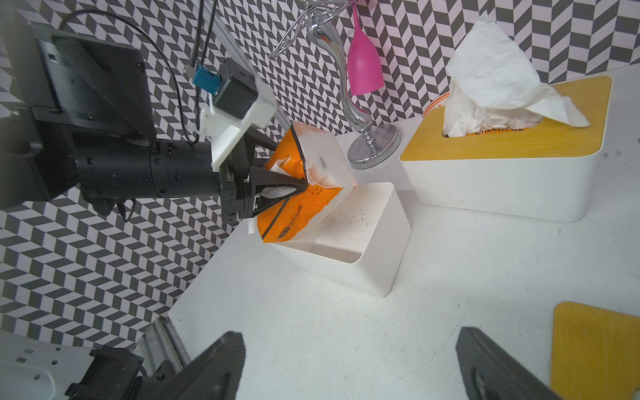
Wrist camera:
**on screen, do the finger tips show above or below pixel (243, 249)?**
below

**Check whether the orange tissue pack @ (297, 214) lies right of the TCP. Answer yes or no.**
no

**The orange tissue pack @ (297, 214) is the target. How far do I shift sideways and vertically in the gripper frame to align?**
left by 2.1 inches, down by 2.3 inches

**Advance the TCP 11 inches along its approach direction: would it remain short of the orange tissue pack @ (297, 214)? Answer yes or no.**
no

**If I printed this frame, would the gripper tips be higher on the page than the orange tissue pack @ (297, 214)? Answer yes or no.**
no

